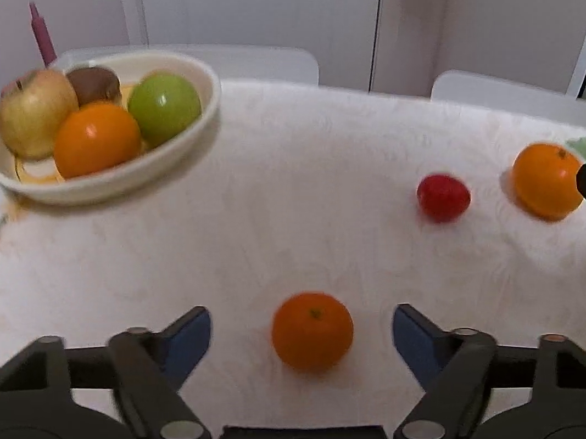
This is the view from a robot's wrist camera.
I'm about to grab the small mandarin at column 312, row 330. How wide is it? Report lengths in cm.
3.6 centimetres
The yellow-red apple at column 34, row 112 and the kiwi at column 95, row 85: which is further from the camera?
The kiwi
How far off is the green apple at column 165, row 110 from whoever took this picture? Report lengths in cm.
26.0 centimetres
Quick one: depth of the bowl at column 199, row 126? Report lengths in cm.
26.5 centimetres
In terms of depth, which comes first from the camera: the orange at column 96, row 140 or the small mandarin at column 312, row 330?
The small mandarin
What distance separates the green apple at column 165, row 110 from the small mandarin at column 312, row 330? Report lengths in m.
0.180 metres
